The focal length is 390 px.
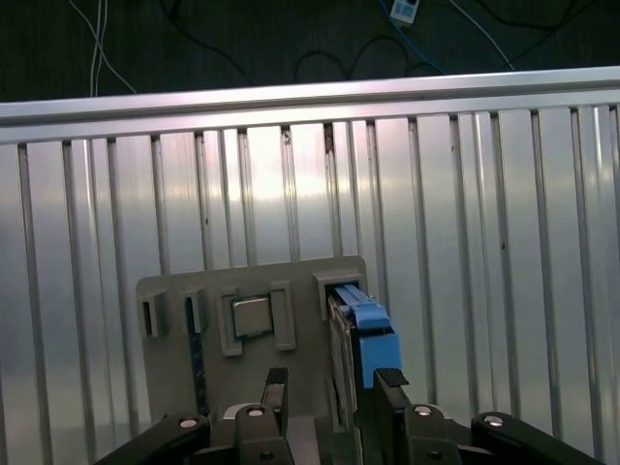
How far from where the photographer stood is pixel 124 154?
0.350 meters

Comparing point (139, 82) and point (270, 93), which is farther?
point (139, 82)

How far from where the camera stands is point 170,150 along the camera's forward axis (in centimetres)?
35.2

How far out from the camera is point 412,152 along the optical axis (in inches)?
14.33

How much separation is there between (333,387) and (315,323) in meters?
0.056

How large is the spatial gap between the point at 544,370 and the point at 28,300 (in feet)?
1.598

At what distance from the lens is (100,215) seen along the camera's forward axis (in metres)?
0.349

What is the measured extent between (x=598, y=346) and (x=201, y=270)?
0.387 metres

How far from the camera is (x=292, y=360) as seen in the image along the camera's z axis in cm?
34.6

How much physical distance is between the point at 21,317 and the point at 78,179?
13.6cm

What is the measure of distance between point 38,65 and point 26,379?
3.911 feet

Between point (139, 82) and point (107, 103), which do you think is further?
point (139, 82)

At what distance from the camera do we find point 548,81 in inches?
14.28

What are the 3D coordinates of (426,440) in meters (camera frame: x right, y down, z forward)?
(0.030, 0.052, 0.097)

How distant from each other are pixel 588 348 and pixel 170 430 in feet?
1.353

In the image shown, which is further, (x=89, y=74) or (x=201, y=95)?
(x=89, y=74)

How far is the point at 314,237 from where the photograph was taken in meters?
0.357

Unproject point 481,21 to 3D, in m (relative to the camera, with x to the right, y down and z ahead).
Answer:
(0.555, -0.687, 1.213)

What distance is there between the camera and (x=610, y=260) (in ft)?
1.212

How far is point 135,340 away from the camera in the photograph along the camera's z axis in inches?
13.81

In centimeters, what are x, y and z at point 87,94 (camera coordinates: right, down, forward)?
(-67.6, -43.8, 116.7)
